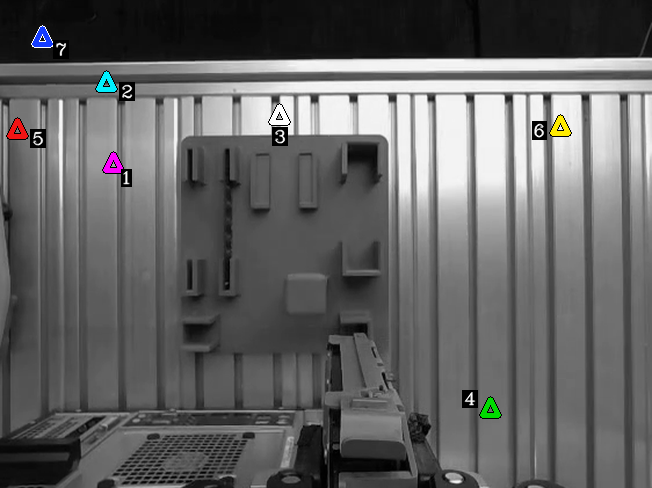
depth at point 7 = 50.6 in
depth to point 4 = 18.0 in
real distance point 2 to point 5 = 4.0 in
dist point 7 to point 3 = 46.7 in
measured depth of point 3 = 18.5 in
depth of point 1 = 18.5 in
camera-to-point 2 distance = 18.7 in
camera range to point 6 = 18.2 in
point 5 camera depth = 18.6 in
